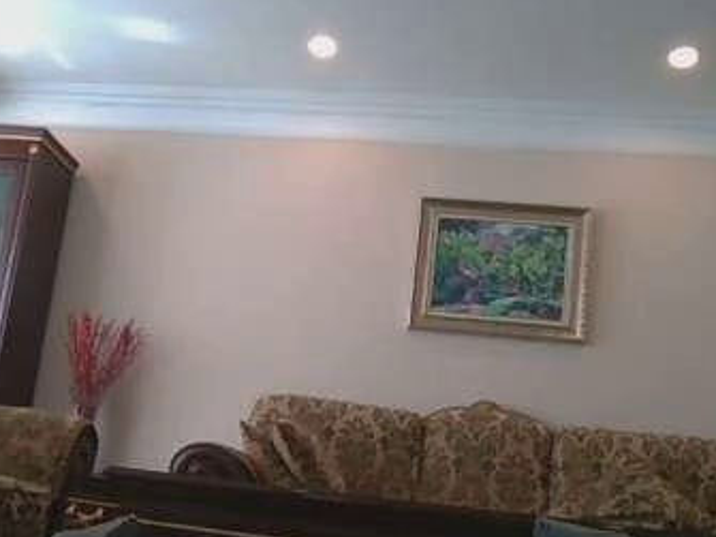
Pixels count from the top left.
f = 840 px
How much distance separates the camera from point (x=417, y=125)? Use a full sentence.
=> Relative to the camera, point (x=417, y=125) sits at a depth of 419.2 cm.
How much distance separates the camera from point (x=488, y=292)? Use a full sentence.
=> Relative to the camera, point (x=488, y=292) sits at a depth of 391.8 cm.
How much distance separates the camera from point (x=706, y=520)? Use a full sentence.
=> Relative to the camera, point (x=706, y=520) sits at a depth of 310.7 cm.
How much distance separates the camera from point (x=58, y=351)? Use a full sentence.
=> Relative to the camera, point (x=58, y=351) sits at a depth of 400.5 cm.
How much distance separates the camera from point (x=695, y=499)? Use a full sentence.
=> Relative to the camera, point (x=695, y=499) sits at a depth of 324.6 cm.
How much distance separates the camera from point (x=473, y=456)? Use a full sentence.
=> Relative to the camera, point (x=473, y=456) sits at a depth of 341.0 cm.
